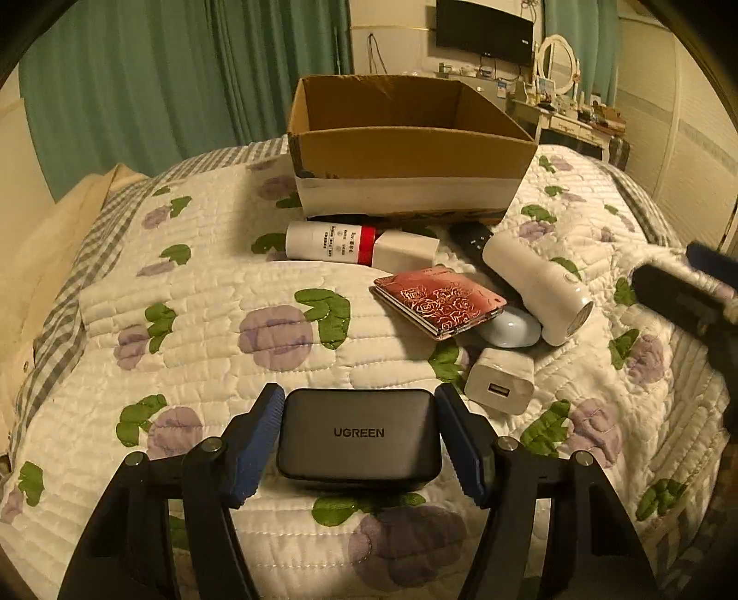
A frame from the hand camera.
Out of the bed near (222,296) and the black charger near (359,437), which is closer in?
Answer:
black charger
Which is the more distant of the surface at (366,553) and the surface at (548,309)?
Answer:
surface at (548,309)
The surface at (548,140) — depth in cm?
Answer:
148.9
Estimate how far from the lens the surface at (564,434) is. In cm, please.
Answer:
11.8
Does the surface at (331,123) fall at a range of less than 21 cm from the camera? Return a boolean.
Answer:
false
